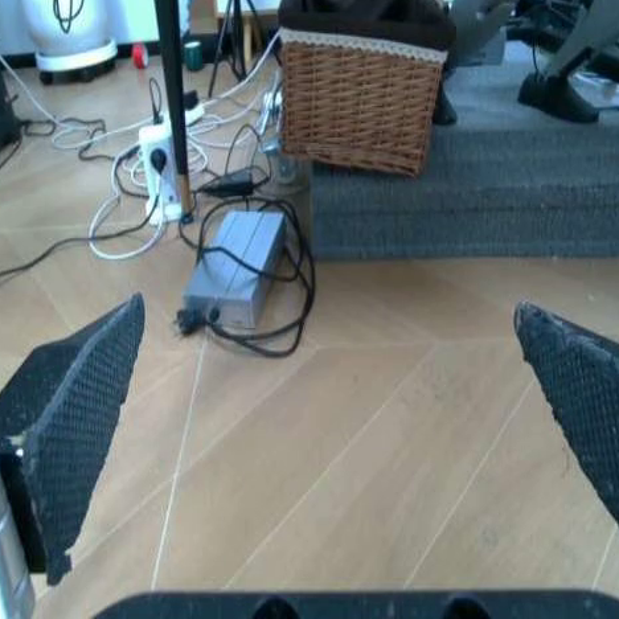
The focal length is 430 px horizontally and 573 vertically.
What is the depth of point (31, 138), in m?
1.607
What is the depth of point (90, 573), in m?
0.500
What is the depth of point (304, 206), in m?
1.064
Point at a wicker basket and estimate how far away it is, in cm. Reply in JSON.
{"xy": [359, 95], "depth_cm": 81.2}
